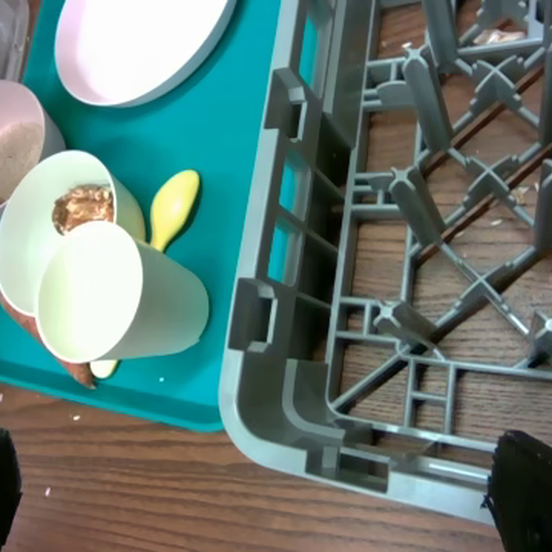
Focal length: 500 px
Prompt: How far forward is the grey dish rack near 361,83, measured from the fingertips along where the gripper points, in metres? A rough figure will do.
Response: The grey dish rack near 361,83: 0.24 m.

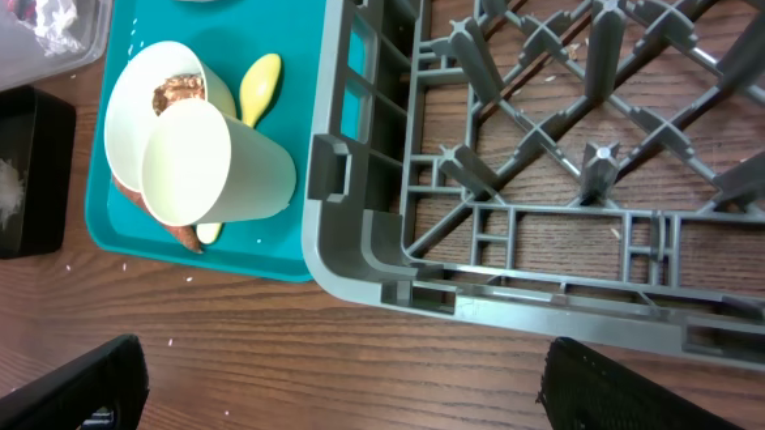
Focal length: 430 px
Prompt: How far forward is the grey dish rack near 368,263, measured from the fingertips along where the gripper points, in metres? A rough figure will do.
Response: The grey dish rack near 368,263: 0.11 m.

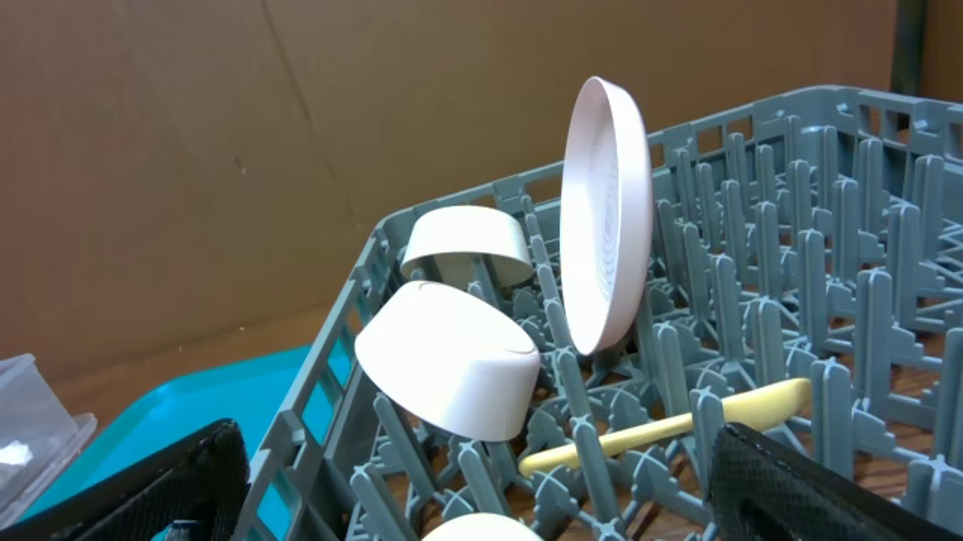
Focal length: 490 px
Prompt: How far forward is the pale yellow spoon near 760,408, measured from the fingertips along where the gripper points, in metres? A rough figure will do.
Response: The pale yellow spoon near 760,408: 0.11 m.

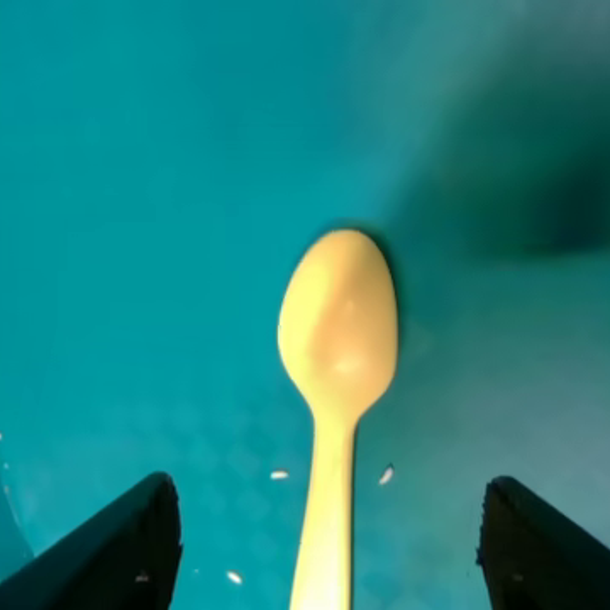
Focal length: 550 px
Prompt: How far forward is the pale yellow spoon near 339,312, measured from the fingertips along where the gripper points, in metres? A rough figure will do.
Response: The pale yellow spoon near 339,312: 0.06 m.

